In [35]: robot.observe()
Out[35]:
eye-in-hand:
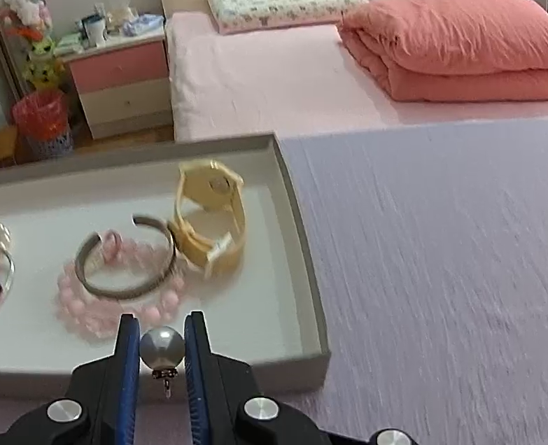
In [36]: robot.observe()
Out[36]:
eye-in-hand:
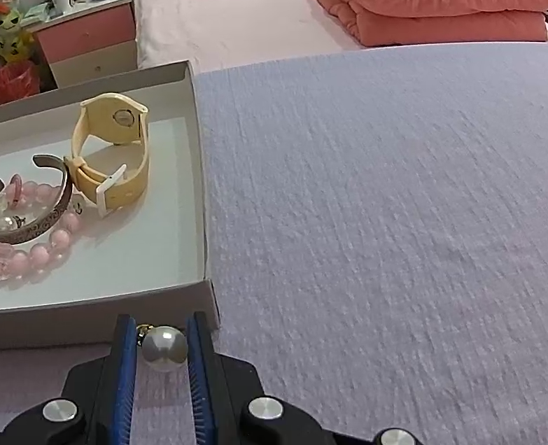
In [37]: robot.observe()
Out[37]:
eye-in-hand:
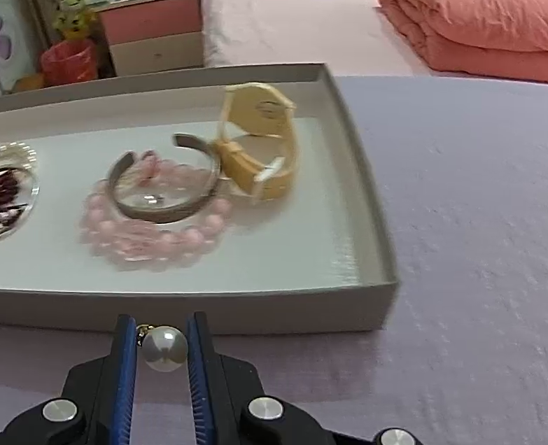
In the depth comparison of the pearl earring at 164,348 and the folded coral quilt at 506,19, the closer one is the pearl earring.
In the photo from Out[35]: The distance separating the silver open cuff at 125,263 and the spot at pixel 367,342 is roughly 0.165 m.
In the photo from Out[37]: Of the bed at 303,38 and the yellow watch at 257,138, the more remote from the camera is the bed.
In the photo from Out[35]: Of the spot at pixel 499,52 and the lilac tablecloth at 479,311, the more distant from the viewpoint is the spot at pixel 499,52.
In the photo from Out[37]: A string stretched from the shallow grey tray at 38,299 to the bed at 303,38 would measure 1.189 m.
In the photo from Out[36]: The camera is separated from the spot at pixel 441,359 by 0.167 m.
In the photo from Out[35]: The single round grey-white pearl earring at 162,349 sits 0.117 m from the camera.
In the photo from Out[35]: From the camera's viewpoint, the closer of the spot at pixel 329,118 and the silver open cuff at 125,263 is the silver open cuff at 125,263.
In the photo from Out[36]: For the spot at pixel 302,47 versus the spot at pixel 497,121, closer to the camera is the spot at pixel 497,121.
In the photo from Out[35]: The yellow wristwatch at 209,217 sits 0.317 m from the camera.
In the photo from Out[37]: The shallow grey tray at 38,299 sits 0.165 m from the camera.
